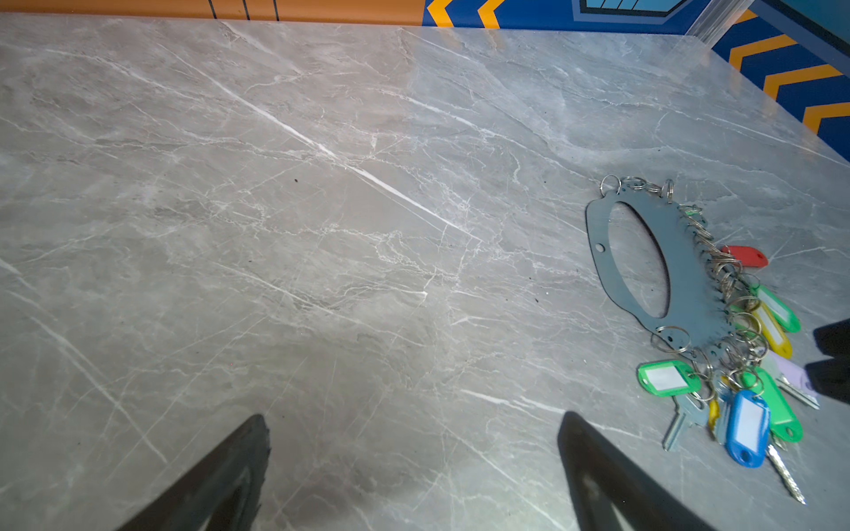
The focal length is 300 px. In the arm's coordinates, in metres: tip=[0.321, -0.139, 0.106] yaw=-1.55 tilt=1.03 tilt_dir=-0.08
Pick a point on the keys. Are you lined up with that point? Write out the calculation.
Keys: pixel (747, 427)
Spot straight below the gripper: (384, 443)
Gap right in the image ≈ 0.249 m
Gap up in the image ≈ 0.009 m
Image right, in the arm's axes = (cos(yaw), sin(yaw)) = (cos(-1.55), sin(-1.55)) = (0.021, -1.000)
Image up, in the arm's axes = (-sin(yaw), cos(yaw)) = (1.000, 0.021)
Move = gap right × image right + gap up × image up = 0.249 × (0.021, -1.000) + 0.009 × (1.000, 0.021) = (0.014, -0.249) m
Target = tip + move = (0.321, -0.139) + (0.014, -0.249) = (0.335, -0.388) m
Distance to move = √(0.014² + (-0.249)²) = 0.249 m
Lined up (within 0.02 m)? 0.249 ≥ 0.02, so no
